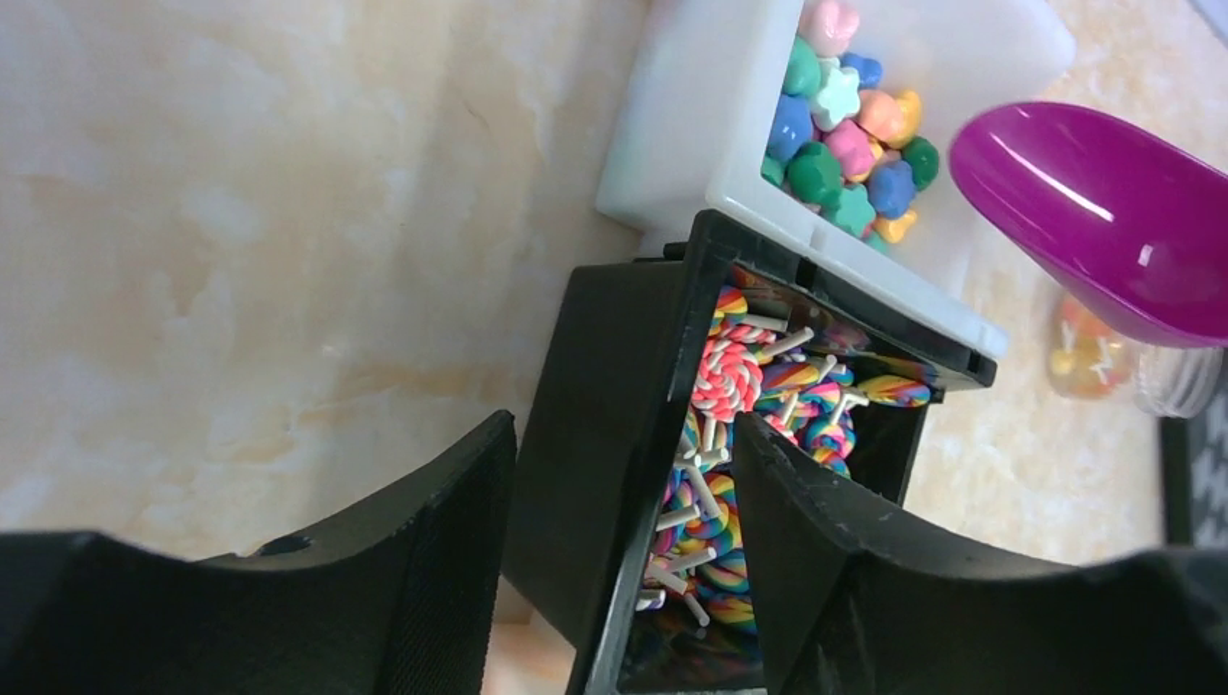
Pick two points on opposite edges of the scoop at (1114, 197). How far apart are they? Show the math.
Actual size ≈ 5.9 cm
Edge pixels: (1065, 287), (1150, 134)
Apparent size = sqrt((1150 - 1065)^2 + (287 - 134)^2) = 175 px
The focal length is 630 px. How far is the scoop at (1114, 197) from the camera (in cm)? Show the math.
Depth = focal length * actual size / apparent size = 630 * 5.9 / 175 = 21.2 cm
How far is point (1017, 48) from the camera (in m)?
0.22
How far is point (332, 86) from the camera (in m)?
0.17
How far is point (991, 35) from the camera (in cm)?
21.8
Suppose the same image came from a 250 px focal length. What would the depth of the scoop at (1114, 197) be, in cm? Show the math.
Depth = focal length * actual size / apparent size = 250 * 5.9 / 175 = 8.4 cm
